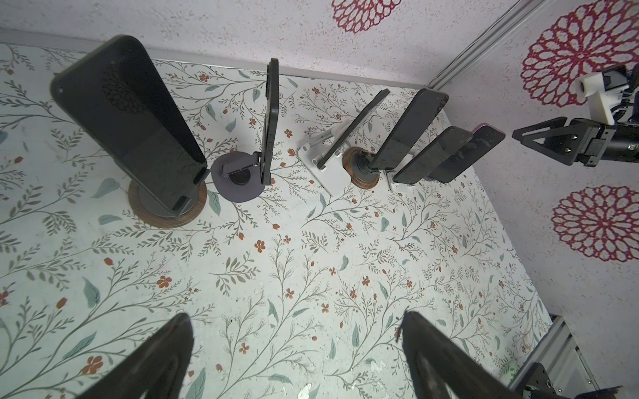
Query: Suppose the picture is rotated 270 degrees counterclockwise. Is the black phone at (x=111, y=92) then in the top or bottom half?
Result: top
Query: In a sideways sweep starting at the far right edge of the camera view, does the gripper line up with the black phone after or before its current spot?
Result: after
